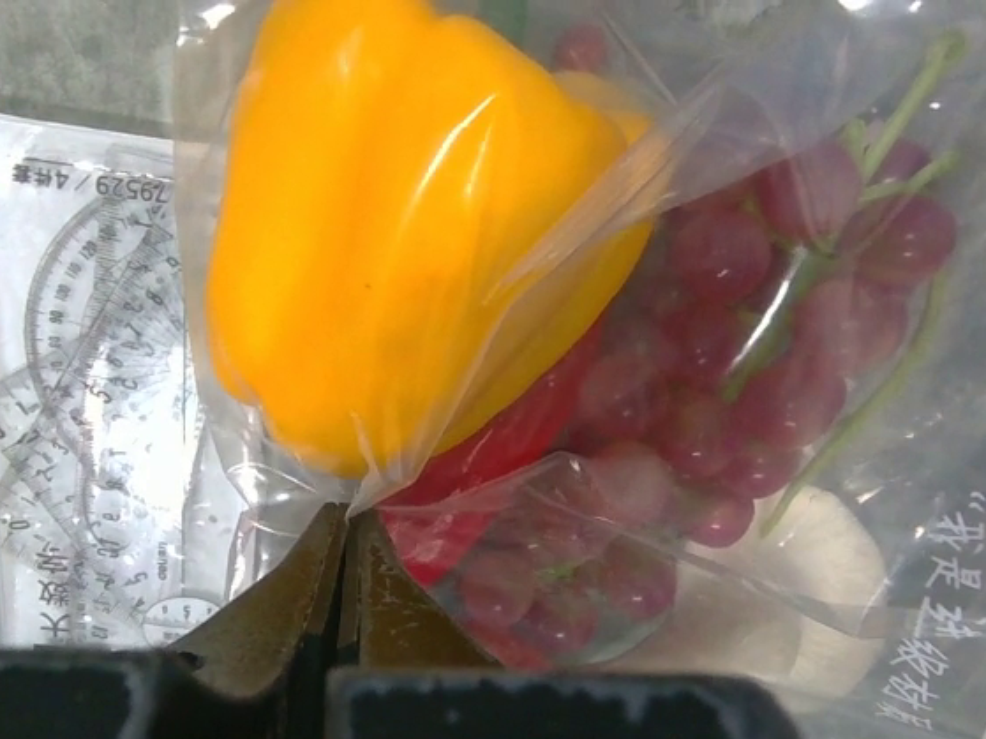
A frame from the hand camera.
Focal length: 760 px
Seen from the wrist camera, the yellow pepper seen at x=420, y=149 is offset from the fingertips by 1.1 cm right.
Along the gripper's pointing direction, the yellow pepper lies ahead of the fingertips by 2.5 cm.
